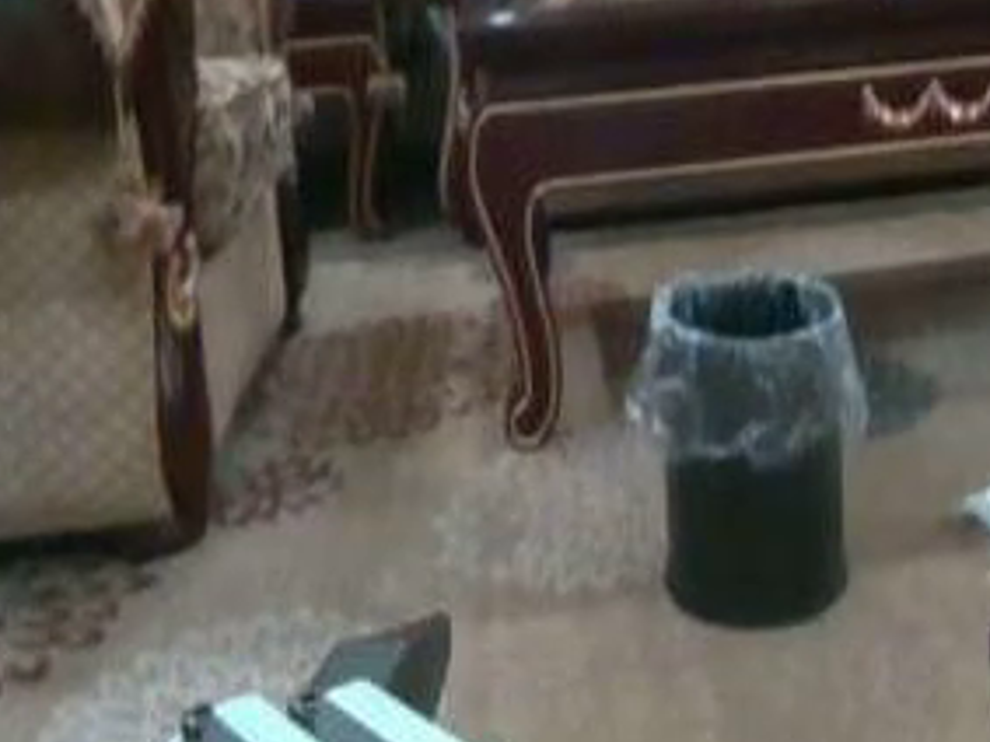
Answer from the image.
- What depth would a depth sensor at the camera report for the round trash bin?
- Somewhere near 1.23m.
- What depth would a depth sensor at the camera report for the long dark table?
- Somewhere near 1.75m.
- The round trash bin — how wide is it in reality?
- My estimate is 0.21m.
